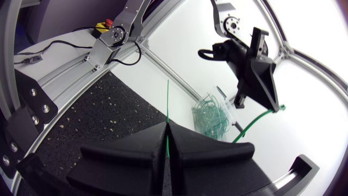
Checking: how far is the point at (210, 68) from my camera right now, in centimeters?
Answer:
It's roughly 72.9 cm from the lens.
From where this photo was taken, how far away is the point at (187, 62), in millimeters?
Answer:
Roughly 718 mm.
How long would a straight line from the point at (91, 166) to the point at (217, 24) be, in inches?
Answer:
Somewhere around 11.3 in.
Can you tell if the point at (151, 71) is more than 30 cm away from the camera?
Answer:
yep
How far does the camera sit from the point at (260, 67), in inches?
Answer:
5.9 in, roughly.
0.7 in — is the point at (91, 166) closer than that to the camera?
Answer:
nope
